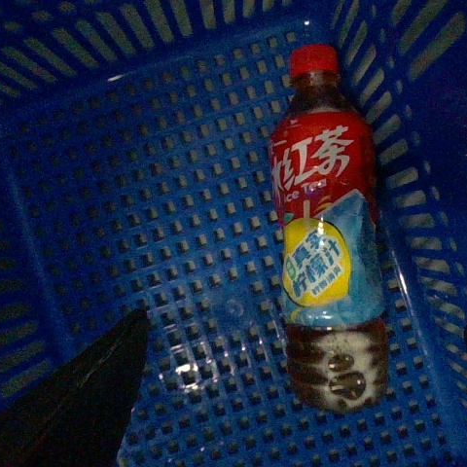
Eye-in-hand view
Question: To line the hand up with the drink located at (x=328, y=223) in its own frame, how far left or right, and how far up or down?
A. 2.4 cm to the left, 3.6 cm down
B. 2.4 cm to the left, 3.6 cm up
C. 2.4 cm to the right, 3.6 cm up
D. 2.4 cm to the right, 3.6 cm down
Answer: D

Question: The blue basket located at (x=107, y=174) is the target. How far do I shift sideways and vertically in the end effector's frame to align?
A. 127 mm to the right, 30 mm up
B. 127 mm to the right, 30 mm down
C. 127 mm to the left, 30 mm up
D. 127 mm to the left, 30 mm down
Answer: D

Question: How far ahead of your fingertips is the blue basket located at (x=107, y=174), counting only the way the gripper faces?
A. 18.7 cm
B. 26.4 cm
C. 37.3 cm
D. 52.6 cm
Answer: A

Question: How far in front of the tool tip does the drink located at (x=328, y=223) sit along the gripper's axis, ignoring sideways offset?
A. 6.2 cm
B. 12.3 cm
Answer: B

